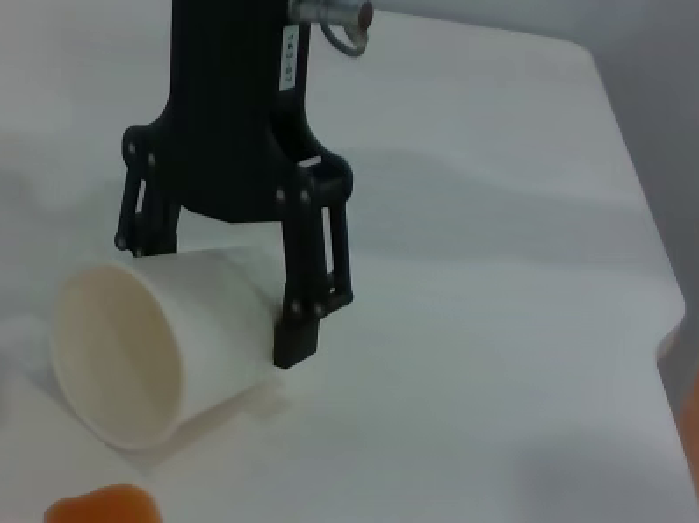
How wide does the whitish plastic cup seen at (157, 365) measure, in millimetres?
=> Roughly 84 millimetres
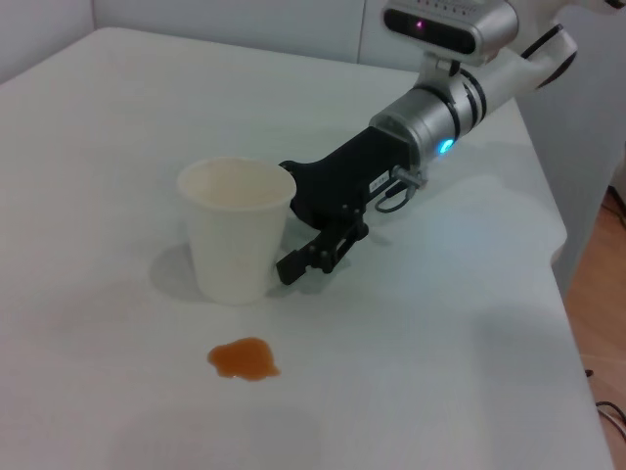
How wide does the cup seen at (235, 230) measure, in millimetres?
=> Roughly 61 millimetres
